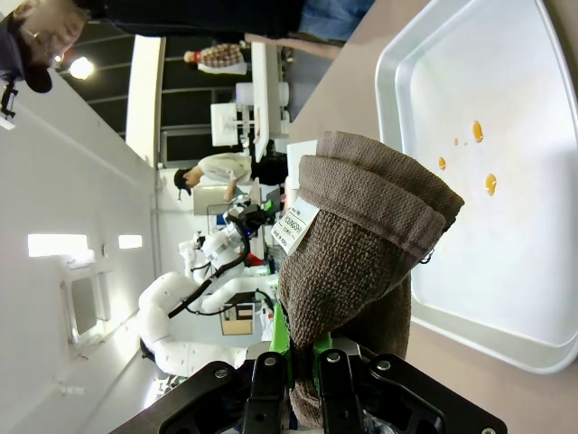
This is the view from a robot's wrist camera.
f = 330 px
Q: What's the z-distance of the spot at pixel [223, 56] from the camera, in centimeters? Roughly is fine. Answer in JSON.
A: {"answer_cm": 435}
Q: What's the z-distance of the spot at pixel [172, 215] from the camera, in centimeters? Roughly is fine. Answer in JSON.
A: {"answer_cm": 568}
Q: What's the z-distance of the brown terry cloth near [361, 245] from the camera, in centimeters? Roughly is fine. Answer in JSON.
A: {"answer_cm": 11}
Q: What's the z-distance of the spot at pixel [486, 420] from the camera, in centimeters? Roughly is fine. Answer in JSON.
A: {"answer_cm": 6}
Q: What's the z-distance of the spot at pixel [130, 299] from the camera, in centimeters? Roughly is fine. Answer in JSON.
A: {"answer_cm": 402}
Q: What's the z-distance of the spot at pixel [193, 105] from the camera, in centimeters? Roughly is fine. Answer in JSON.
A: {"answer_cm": 573}
